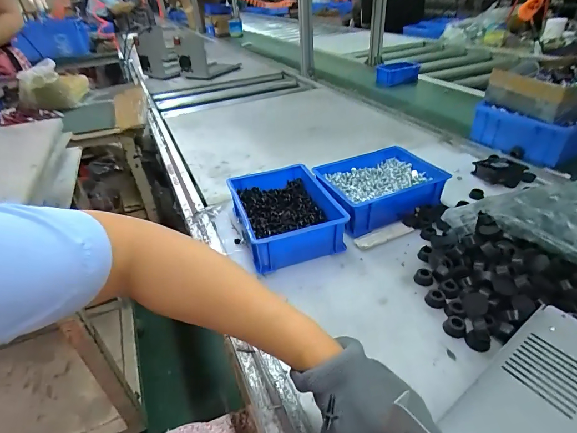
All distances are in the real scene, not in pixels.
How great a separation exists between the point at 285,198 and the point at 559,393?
43.4cm

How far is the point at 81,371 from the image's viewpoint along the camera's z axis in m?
1.034

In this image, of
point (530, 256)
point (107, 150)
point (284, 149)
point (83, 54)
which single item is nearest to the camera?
point (530, 256)

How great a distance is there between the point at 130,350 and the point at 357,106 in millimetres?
1104

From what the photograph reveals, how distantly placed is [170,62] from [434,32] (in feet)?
5.376

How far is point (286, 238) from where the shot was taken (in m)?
0.458

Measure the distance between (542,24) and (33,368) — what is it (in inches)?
117.01

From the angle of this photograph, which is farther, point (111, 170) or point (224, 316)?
point (111, 170)

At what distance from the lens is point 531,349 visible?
0.333 m

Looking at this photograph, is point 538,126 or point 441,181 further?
point 538,126

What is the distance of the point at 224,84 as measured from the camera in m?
1.508

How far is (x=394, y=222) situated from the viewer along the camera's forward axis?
22.26 inches

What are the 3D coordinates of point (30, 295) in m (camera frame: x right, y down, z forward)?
(-0.167, 0.051, 0.218)

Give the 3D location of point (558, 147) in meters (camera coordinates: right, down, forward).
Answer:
(0.516, -0.131, 0.644)

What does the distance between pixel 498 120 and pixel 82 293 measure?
2.700 ft

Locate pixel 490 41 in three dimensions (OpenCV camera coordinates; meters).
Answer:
(1.148, -0.994, 1.914)

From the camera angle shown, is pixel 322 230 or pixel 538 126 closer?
pixel 322 230

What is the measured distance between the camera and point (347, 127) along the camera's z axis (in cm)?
99.7

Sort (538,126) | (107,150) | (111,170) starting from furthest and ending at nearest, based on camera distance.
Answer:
(107,150)
(111,170)
(538,126)

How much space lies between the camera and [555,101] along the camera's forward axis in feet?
2.070

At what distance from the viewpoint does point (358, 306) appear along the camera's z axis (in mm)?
427

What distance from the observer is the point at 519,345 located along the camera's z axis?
1.103 ft

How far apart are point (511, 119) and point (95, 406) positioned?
4.203ft
